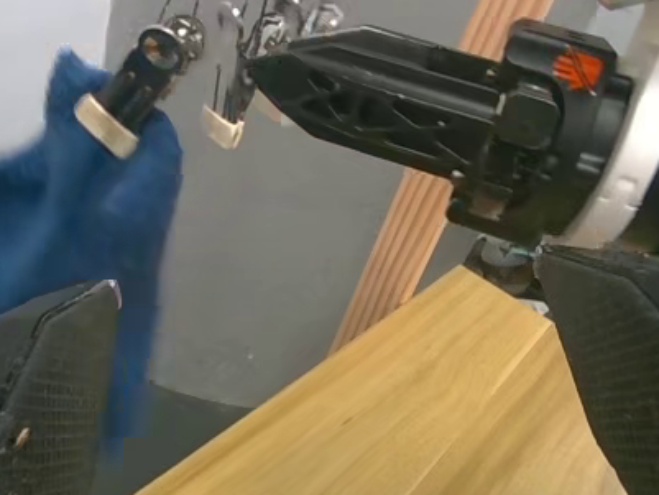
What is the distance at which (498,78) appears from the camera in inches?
7.11

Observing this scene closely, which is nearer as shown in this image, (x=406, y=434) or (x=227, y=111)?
(x=227, y=111)

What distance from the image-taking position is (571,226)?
0.596 feet

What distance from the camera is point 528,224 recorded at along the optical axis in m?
0.186

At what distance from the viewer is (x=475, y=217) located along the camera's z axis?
18.9 cm

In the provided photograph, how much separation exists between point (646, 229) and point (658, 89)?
37 millimetres

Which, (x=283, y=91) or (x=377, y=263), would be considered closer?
(x=283, y=91)

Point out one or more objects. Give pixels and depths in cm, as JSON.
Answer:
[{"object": "clips", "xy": [240, 64], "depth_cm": 19.3}]

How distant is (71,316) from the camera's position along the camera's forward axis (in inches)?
3.40

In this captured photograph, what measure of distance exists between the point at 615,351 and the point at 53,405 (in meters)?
0.072

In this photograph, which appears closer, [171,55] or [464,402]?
[171,55]

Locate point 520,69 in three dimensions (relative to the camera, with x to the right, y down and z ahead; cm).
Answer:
(4.9, -4.6, 17.2)

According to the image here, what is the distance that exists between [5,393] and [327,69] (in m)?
0.134

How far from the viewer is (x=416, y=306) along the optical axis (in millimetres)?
555

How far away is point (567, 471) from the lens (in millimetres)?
442

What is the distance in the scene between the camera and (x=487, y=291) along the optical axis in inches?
24.08

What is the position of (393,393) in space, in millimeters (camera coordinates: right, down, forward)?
(44, 101, 452)

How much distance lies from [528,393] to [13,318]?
47.3 centimetres
